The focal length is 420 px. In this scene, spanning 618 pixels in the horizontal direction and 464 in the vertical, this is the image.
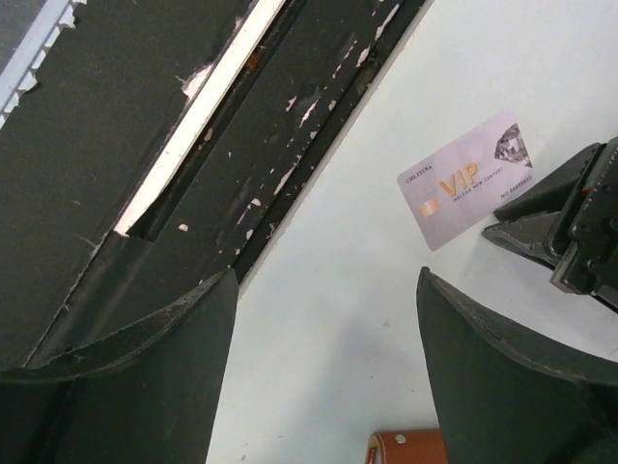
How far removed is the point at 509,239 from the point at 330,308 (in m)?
0.108

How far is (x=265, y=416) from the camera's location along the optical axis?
0.251 metres

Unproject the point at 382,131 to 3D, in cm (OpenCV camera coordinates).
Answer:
(4.1, -5.6, 23.1)

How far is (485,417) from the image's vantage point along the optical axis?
8.3cm

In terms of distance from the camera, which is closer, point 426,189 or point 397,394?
point 426,189

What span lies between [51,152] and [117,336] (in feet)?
0.454

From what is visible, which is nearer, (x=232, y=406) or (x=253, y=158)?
(x=253, y=158)

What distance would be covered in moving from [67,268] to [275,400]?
13.5 cm

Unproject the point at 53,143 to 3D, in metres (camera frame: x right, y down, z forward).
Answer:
(-0.114, -0.040, 0.191)

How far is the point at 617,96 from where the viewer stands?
0.262 metres

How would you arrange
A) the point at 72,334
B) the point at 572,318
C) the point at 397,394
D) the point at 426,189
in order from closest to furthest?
the point at 72,334 → the point at 426,189 → the point at 397,394 → the point at 572,318

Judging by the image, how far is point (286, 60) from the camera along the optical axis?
0.209m

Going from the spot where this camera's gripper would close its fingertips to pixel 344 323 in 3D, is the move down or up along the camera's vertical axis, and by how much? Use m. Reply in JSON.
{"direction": "down", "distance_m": 0.038}

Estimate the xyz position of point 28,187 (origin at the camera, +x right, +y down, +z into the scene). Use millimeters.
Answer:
(-126, -20, 192)

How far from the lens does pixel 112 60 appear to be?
189mm

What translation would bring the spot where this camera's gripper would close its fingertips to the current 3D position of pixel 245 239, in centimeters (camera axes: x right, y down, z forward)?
(-3.9, -1.3, 7.4)

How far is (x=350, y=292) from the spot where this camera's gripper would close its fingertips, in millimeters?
101

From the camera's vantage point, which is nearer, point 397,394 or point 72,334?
point 72,334

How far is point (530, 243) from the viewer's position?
0.188m

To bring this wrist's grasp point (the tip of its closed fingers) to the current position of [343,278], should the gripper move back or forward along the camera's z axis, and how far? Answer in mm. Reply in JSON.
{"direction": "forward", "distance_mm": 94}

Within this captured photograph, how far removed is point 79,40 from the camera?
184 millimetres

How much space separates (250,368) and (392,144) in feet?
0.498

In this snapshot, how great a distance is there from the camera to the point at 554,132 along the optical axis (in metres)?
0.257

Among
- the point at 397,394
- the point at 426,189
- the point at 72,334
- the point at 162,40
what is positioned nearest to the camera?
the point at 162,40

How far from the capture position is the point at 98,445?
0.204 feet

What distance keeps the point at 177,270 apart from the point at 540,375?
18.8 cm

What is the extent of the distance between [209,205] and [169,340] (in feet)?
0.442
